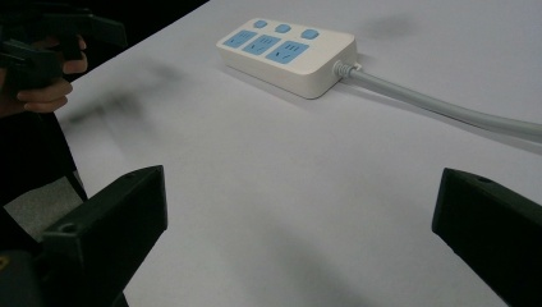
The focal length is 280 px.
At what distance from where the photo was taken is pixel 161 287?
0.180 m

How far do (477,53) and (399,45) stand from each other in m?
0.066

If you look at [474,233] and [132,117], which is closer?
[474,233]

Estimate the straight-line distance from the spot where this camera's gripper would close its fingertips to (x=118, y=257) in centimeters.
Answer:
6.7

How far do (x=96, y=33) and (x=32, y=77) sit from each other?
0.084 metres

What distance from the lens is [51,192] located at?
1.315 m

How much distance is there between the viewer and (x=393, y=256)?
0.489 feet

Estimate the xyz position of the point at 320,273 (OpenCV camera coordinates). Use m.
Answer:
(0.028, 0.067, 0.155)

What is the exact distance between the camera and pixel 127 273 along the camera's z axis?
0.072 metres

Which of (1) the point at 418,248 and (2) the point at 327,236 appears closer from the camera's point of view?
(1) the point at 418,248

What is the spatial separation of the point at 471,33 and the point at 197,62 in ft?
1.038

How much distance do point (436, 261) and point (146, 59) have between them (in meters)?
0.478

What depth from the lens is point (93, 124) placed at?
36.1 cm

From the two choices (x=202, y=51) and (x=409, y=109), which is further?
(x=202, y=51)

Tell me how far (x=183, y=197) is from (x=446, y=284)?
0.184 metres

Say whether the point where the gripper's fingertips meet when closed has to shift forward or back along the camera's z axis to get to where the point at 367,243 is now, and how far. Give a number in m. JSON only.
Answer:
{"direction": "forward", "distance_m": 0.045}

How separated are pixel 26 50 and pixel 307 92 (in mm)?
238

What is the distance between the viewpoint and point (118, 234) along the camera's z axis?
0.225 feet

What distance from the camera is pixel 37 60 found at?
0.748 ft

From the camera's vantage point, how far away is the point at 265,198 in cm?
20.1

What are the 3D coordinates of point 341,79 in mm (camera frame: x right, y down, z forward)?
(67, -69, 262)

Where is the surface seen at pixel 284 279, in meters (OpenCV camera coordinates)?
(0.008, 0.072, 0.159)

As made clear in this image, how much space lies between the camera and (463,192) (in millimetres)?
75

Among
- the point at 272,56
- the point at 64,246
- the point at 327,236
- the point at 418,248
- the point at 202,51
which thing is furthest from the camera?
the point at 202,51

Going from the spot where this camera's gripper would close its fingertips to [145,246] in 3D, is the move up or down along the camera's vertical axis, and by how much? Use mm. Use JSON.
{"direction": "down", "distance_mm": 20}

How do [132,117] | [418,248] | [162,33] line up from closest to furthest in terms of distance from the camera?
[418,248], [132,117], [162,33]

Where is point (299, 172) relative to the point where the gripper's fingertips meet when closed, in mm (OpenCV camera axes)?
(13, 7, 94)
